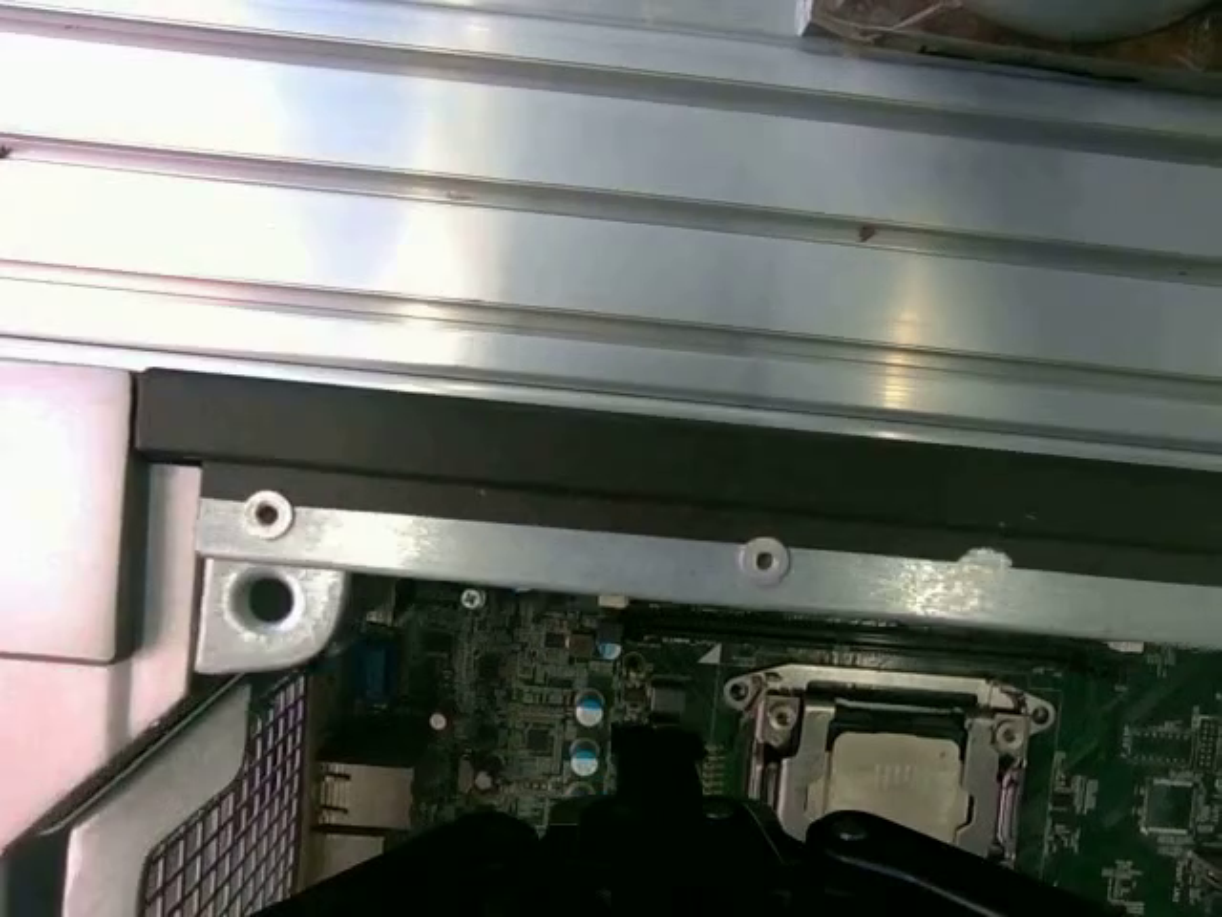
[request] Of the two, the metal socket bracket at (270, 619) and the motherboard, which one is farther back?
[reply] motherboard
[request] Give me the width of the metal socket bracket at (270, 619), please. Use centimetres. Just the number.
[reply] 1.4
